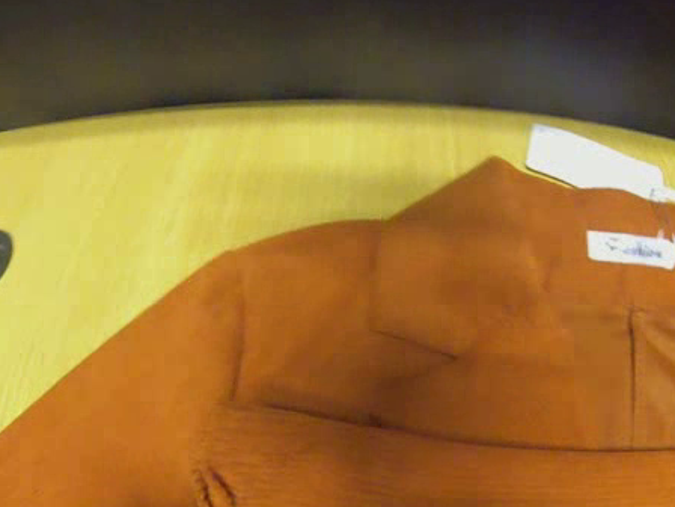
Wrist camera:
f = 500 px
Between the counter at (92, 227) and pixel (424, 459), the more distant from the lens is the counter at (92, 227).
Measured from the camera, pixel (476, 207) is 8.7 inches away.
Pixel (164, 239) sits 10.0 inches from the camera.
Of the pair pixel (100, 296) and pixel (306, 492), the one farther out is pixel (100, 296).
